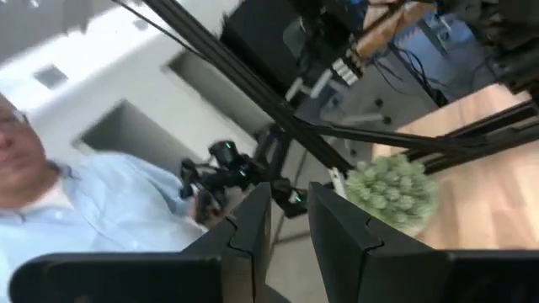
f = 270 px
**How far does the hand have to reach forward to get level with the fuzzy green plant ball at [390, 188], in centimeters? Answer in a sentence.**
Along the tool axis, the fuzzy green plant ball at [390, 188] sits beyond the tool tip by 28.0 centimeters.

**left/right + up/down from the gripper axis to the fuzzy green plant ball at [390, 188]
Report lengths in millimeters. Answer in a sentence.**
The alignment correction needed for the fuzzy green plant ball at [390, 188] in the gripper's frame is 176 millimeters to the right and 146 millimeters down.

